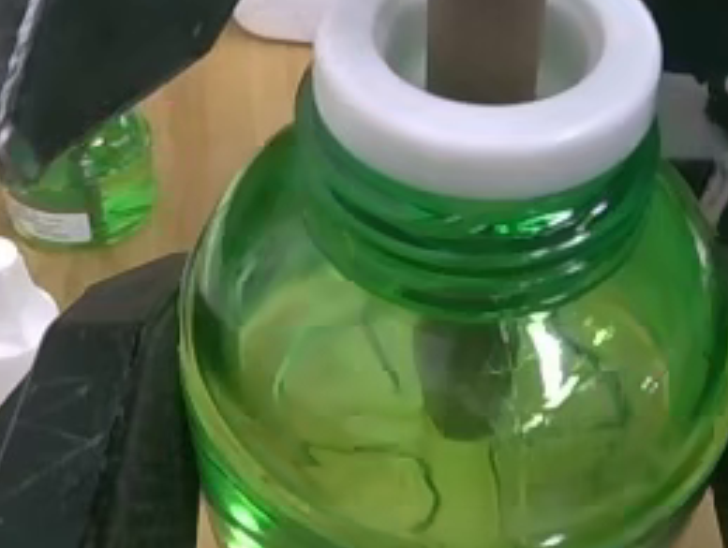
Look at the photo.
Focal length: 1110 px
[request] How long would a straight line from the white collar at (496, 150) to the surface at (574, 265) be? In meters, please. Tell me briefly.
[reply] I'd say 0.012 metres.
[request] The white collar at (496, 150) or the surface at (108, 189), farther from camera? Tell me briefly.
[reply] I think the surface at (108, 189).
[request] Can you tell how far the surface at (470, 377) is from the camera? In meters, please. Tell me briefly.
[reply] 0.071 metres, roughly.
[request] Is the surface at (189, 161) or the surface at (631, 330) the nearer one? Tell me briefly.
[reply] The surface at (631, 330) is in front.
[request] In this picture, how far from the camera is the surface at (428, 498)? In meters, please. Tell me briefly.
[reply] Its depth is about 0.073 metres.
